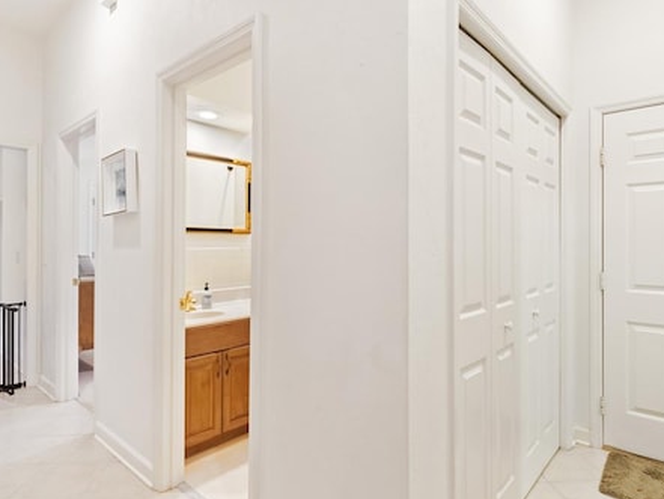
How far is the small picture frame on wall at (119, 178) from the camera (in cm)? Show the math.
Endpoints: (119, 149), (119, 213)
Physical size ~ 36.3 cm
Size in pixels = 213 - 149 = 64 px
Focal length ~ 440 px
Distance = focal length * physical size / size in pixels = 440 * 36.3 / 64 = 249.6 cm
